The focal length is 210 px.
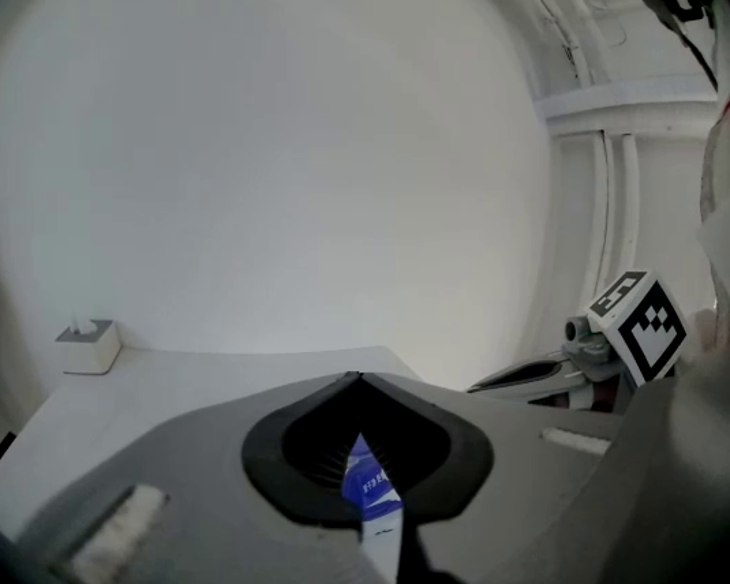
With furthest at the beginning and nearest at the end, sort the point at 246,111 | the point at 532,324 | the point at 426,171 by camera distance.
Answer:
the point at 532,324
the point at 426,171
the point at 246,111

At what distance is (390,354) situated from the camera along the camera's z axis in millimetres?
588

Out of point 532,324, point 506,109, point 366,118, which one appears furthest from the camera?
point 532,324

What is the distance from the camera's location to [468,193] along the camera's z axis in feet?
2.034

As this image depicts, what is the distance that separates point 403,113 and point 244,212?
0.484 metres

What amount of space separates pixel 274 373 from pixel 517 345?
1453 millimetres

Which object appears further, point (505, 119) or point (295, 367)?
point (505, 119)

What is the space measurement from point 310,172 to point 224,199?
0.192m

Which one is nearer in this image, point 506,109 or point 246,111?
point 246,111

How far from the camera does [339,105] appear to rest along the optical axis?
37.0 cm

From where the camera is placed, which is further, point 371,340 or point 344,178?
point 371,340

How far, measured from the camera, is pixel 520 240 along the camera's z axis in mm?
861

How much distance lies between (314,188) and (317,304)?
274mm

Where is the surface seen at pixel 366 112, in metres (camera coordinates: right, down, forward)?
(0.009, -0.441, 0.402)

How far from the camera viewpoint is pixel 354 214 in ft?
1.545

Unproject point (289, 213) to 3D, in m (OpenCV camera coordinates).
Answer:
(-0.161, -0.169, 0.406)

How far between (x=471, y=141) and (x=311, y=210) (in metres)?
0.616

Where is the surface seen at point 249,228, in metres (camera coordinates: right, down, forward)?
(-0.241, -0.130, 0.377)

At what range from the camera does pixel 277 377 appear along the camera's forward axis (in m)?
0.405

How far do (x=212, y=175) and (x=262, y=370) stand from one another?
0.427 metres

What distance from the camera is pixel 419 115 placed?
1.516 feet

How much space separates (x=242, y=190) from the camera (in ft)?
1.139

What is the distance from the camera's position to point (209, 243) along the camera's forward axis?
13.74 inches
